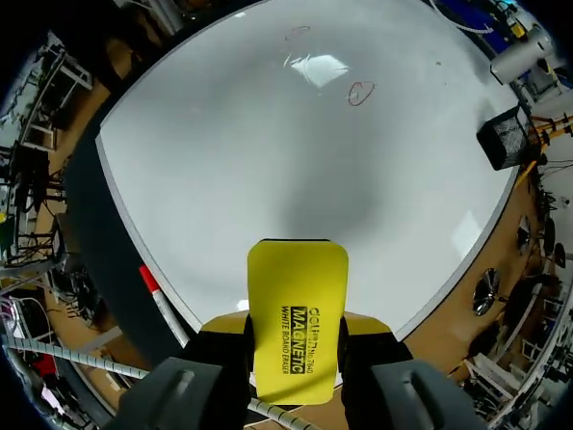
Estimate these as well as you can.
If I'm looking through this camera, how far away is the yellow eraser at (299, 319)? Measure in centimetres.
8.3
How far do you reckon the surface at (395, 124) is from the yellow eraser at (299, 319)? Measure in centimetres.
23.8
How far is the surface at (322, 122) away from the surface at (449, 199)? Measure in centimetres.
18.6
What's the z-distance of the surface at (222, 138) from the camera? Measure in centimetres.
21.8
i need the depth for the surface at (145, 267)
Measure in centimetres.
21.5
